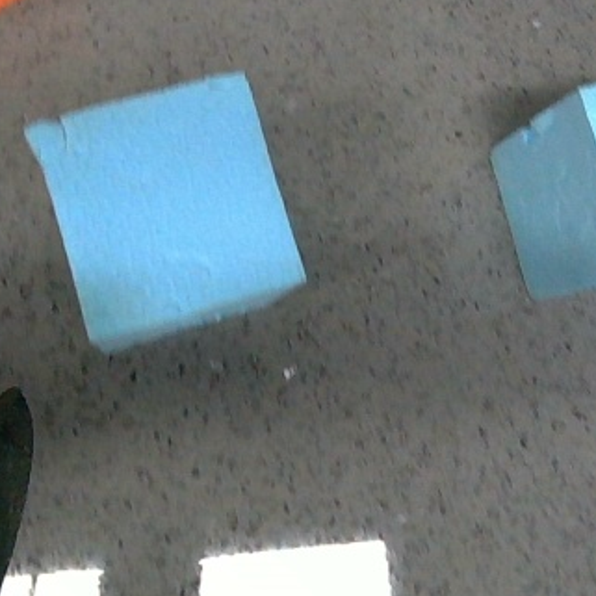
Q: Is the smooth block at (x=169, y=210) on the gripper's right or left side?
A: Left.
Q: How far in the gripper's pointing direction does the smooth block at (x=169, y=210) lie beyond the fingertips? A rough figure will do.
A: 9 centimeters.
